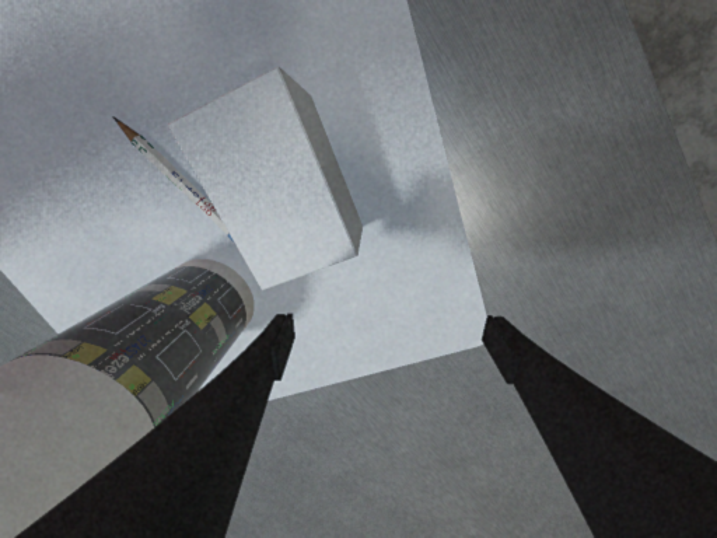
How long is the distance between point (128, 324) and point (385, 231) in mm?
149

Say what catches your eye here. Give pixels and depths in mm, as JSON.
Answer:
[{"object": "box", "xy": [272, 178], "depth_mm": 124}, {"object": "bottle", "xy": [111, 383], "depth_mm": 110}, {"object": "pencil", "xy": [172, 174], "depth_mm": 178}]

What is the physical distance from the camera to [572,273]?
198mm

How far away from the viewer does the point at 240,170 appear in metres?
0.123

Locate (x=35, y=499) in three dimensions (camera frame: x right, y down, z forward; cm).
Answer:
(-9.9, 7.1, 8.7)

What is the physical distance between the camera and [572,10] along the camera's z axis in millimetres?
145

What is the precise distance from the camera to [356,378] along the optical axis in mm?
245

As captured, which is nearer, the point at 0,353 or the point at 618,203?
the point at 618,203

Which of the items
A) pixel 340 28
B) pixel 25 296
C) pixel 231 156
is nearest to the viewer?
pixel 231 156

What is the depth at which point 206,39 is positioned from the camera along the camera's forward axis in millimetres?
157

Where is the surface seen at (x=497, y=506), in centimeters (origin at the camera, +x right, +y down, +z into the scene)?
(14.8, 25.3, 30.0)

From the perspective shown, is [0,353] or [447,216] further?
[0,353]

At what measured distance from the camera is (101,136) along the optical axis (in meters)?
0.180

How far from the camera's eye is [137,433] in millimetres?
112

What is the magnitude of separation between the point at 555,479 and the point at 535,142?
1.043 ft

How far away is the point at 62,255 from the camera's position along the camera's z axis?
214 mm

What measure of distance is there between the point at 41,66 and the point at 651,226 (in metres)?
0.389

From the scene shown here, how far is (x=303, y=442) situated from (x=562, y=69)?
13.76 inches
